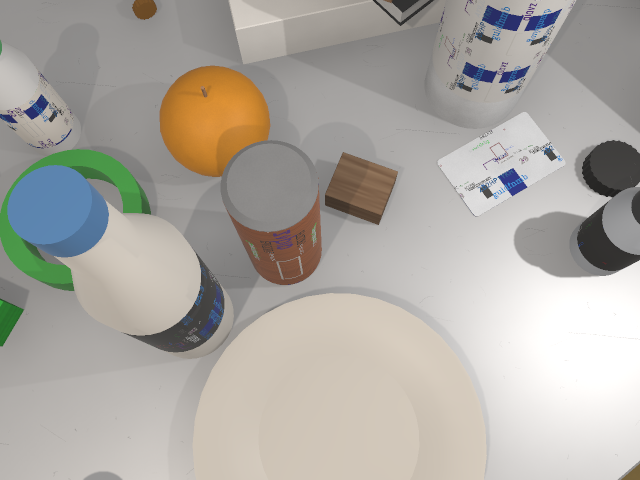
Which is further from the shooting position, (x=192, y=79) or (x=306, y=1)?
(x=306, y=1)

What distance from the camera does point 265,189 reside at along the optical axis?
317mm

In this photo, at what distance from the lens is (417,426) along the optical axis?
404 millimetres

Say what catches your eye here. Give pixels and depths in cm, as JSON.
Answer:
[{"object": "card", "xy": [500, 163], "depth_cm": 46.4}, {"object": "cap", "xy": [612, 168], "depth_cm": 44.6}]

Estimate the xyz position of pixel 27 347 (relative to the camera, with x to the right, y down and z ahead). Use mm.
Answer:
(-209, 77, 428)

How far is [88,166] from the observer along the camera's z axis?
44.3 centimetres

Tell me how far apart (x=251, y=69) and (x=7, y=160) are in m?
0.207

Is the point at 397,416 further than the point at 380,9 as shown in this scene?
No

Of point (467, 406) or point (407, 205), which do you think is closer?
point (467, 406)

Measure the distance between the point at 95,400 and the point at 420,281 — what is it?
24.5 cm

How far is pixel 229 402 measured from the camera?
402 mm

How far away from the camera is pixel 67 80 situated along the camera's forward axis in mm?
493

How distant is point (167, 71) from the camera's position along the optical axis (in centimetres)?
49.4

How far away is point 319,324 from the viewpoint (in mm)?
417

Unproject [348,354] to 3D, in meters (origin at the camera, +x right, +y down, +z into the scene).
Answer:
(0.020, 0.080, 0.419)

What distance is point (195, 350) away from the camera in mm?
394

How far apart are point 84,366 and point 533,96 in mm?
400
